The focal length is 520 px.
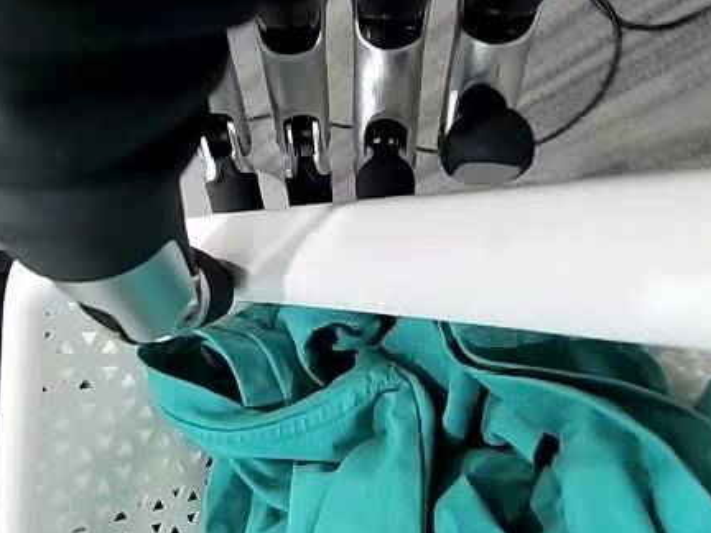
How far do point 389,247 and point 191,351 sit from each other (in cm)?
14.4

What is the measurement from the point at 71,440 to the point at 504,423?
162 mm

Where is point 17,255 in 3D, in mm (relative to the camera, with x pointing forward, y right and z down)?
(62, -41, -1)

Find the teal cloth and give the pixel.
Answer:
(491, 512)

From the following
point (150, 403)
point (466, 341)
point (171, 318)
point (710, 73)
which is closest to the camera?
point (171, 318)

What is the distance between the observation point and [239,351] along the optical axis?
195 mm

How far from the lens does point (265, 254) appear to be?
10.4 centimetres

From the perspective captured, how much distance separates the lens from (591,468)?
0.450ft

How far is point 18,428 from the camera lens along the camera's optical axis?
18.9 centimetres

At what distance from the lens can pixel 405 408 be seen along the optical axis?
0.174m

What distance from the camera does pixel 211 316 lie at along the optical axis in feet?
0.330

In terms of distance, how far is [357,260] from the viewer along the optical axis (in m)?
0.092

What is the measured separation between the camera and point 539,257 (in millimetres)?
74

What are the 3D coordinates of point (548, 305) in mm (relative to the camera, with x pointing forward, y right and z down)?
(74, 27, 5)

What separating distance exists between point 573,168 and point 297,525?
56.4 centimetres

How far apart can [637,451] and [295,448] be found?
0.108m

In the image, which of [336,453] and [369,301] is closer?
[369,301]

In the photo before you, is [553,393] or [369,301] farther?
[553,393]
